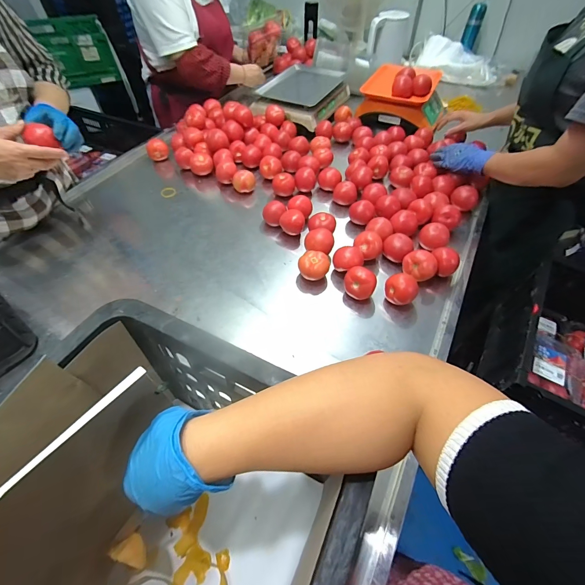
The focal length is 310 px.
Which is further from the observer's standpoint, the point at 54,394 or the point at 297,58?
the point at 297,58

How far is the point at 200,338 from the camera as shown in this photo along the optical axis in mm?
331

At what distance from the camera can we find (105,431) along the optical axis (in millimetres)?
294

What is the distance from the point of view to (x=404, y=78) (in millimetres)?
1007

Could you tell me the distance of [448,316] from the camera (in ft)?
2.03

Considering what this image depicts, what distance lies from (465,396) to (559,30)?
0.88 metres

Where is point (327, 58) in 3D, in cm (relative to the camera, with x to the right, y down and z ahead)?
(13.4, -90.6, 119.0)

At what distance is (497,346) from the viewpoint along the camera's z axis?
2.487ft

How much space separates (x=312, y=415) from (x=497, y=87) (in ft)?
5.72

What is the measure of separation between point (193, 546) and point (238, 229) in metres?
0.66

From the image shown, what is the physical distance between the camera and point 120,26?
1936 mm

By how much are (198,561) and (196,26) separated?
55.84 inches

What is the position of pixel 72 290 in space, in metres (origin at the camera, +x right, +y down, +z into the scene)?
(-0.640, -0.007, 0.892)

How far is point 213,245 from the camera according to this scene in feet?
2.55

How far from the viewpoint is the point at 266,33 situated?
120.5 centimetres

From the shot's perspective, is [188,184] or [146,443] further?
[188,184]

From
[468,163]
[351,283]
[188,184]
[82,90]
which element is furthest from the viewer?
[82,90]

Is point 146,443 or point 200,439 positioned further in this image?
point 146,443

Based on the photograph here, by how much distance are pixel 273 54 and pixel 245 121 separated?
549 millimetres

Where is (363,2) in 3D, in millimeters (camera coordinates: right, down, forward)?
(305, -1252, 1327)

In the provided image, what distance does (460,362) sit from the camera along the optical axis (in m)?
1.00

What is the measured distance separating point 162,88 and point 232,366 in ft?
4.29

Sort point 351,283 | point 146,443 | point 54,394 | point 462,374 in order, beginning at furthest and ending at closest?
point 351,283 → point 54,394 → point 146,443 → point 462,374
